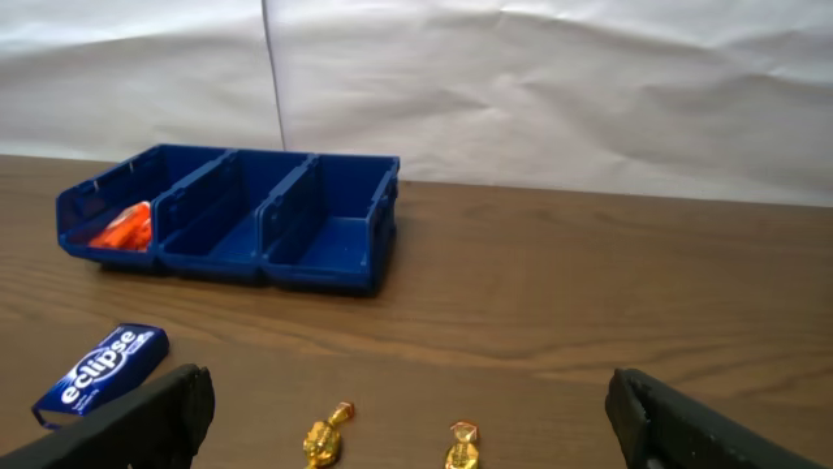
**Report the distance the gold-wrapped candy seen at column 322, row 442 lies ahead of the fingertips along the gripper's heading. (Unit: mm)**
93 millimeters

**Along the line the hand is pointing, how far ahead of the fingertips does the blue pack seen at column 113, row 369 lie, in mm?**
133 millimeters

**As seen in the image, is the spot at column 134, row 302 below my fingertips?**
No

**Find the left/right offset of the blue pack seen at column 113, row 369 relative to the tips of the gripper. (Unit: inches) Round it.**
Left 8 inches

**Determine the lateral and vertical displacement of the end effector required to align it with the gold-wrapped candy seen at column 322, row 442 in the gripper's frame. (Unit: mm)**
Left 58 millimeters / down 156 millimeters

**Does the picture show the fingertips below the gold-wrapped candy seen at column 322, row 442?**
No

